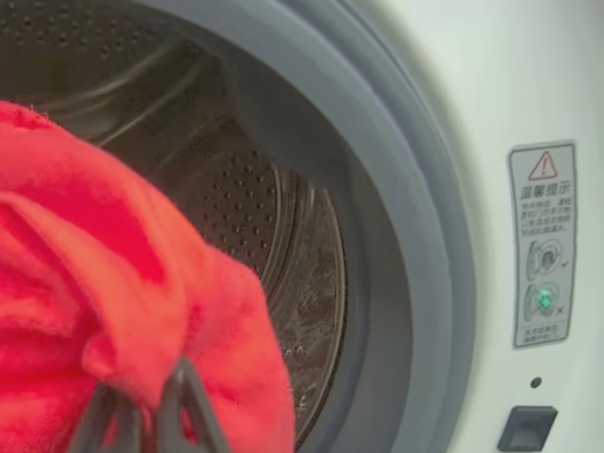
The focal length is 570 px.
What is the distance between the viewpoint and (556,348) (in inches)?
10.38

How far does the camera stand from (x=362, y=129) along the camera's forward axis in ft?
0.656

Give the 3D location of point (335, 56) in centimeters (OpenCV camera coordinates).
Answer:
(0.9, -5.1, 19.2)

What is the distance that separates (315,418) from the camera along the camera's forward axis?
281 millimetres

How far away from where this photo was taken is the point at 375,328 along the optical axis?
0.249 metres

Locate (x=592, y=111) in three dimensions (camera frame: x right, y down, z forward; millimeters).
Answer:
(97, -38, 233)

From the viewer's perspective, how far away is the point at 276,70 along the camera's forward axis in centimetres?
19.0

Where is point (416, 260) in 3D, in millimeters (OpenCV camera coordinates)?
(40, 13, 223)

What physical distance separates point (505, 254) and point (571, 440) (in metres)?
0.103

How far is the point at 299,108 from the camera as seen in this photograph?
20.5 centimetres

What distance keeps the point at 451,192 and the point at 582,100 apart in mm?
54

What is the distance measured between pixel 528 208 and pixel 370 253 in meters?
0.057

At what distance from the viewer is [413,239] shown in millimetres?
220

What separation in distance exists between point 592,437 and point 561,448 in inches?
0.53

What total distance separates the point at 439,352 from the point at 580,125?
0.304 feet

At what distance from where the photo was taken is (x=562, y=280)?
10.00 inches

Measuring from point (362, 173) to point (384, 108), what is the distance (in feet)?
0.073

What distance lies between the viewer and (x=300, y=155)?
0.218 m
